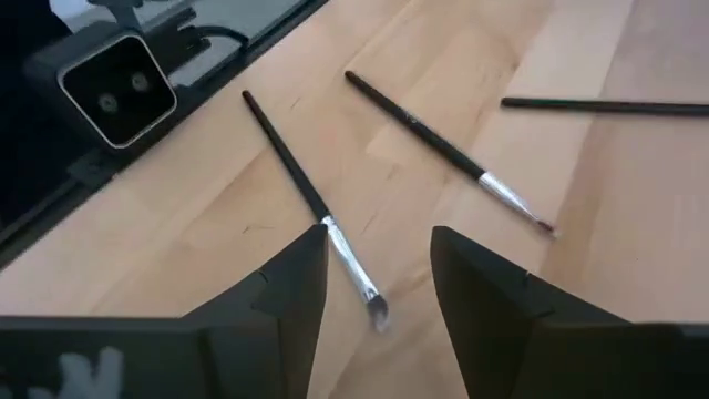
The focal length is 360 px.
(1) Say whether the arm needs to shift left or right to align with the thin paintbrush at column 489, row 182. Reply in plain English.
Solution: Pretty sure it's right.
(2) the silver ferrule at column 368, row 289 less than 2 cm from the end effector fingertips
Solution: no
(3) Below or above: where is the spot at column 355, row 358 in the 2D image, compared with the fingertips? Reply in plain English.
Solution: The spot at column 355, row 358 appears below the fingertips in the 2D image.
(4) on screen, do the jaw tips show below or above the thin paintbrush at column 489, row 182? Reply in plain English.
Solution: The jaw tips appear below the thin paintbrush at column 489, row 182 in the frame.
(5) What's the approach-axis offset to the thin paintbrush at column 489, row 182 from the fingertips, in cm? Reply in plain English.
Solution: 5.8 cm more.
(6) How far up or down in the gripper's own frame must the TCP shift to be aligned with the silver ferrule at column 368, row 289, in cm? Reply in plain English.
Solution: Shift 2.4 cm down.
